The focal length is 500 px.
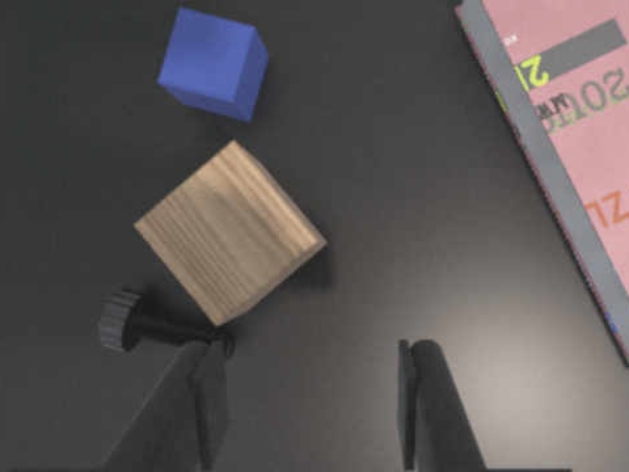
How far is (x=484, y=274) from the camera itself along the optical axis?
0.664 feet

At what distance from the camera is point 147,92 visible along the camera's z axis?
0.721ft

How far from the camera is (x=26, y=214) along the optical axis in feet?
0.73

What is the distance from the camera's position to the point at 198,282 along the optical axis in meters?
0.17

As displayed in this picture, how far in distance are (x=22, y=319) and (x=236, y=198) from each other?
0.12 m

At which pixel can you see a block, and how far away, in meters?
[214,64], 0.186 meters

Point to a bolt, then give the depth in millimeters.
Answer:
(136, 323), 200 millimeters

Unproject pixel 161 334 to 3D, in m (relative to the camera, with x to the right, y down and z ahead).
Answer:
(-0.059, 0.039, 0.199)

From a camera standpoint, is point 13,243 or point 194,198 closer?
point 194,198

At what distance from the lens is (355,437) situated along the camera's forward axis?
206 millimetres

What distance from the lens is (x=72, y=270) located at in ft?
0.72

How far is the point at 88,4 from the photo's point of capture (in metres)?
0.22

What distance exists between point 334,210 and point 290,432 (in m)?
0.09

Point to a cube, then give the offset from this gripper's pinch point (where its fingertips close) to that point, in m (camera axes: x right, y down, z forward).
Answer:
(229, 234), offset (-0.027, -0.037, 0.046)

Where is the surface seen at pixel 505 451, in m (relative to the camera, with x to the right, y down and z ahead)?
(0.078, 0.088, 0.199)

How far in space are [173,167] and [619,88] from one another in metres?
0.18

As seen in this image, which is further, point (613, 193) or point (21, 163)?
point (21, 163)

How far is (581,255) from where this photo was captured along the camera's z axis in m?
0.20

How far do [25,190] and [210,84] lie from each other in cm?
10.1
